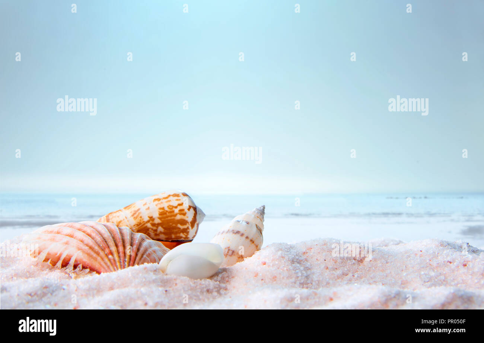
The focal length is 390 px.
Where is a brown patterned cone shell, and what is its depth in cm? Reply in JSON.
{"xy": [161, 217], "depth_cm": 20.7}
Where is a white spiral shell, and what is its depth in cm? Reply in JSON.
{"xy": [241, 236], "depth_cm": 17.7}
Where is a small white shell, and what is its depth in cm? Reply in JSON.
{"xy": [193, 260], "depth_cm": 13.4}
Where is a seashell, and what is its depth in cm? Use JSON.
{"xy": [93, 247], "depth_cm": 15.6}
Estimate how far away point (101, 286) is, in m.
0.12
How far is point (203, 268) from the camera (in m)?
0.13
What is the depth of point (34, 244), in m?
0.16
